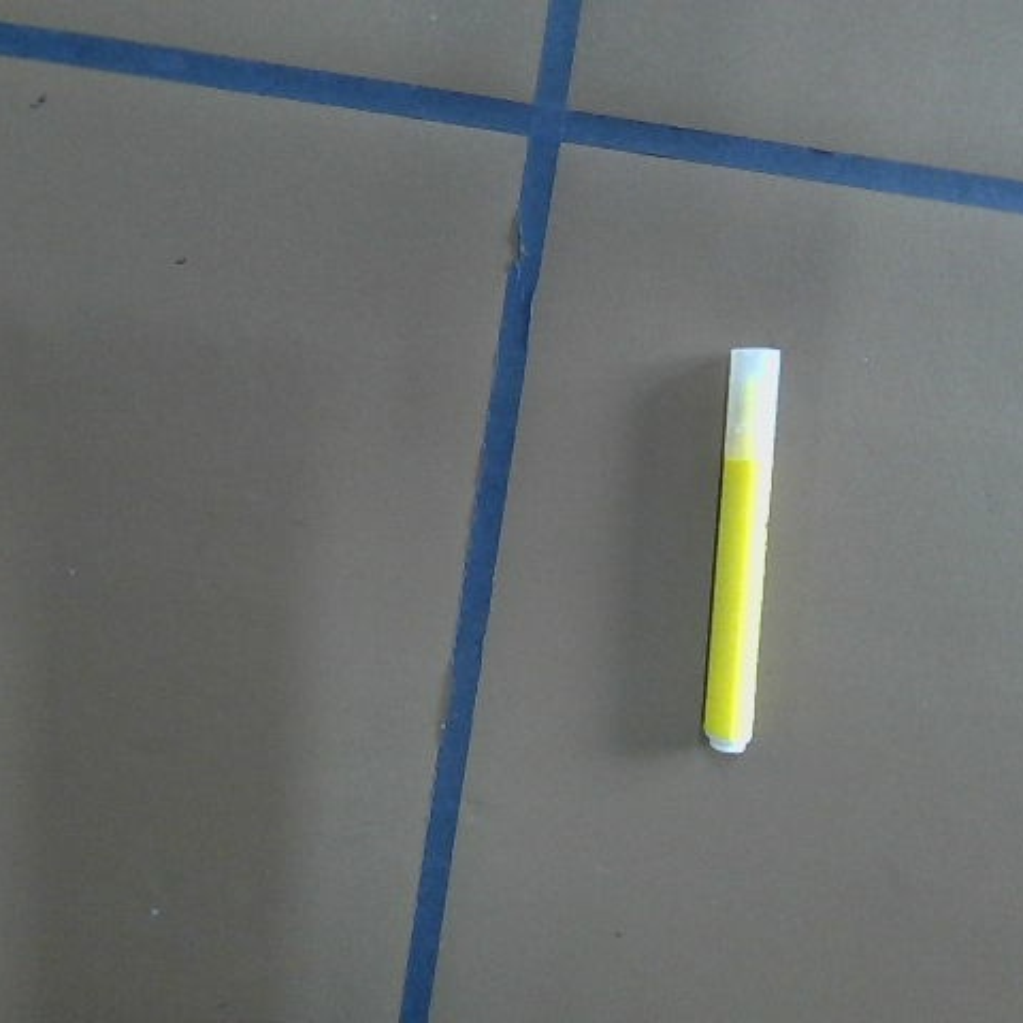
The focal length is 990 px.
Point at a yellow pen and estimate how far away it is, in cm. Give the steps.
Pixel: (740, 548)
Edge pixels: (725, 753), (756, 347)
Size in pixels = sqrt((756 - 725)^2 + (753 - 347)^2) = 407 px
Actual size ≈ 13.4 cm
Depth = focal length * actual size / size in pixels = 990 * 13.4 / 407 = 32.6 cm
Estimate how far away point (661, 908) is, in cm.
34.3
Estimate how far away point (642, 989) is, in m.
0.346
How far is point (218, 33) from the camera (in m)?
0.310
